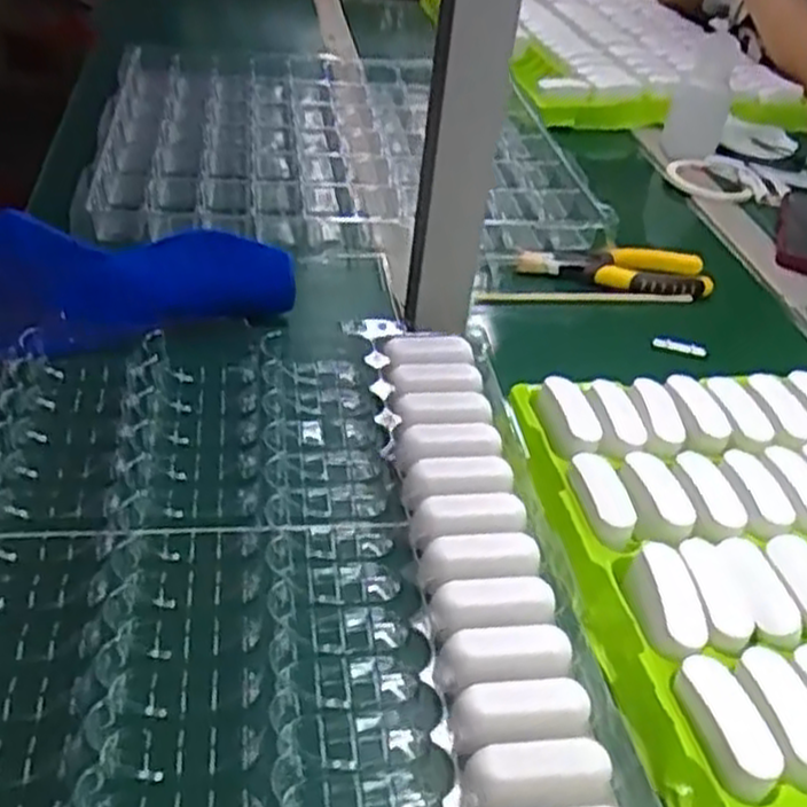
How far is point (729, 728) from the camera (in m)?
0.388
